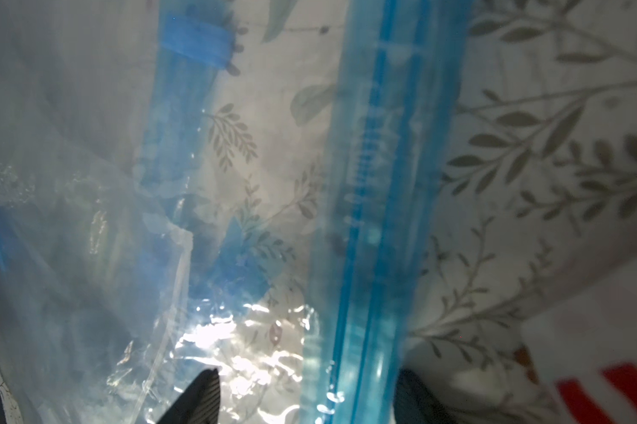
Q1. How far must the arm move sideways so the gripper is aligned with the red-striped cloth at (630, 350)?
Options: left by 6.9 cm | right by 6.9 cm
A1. right by 6.9 cm

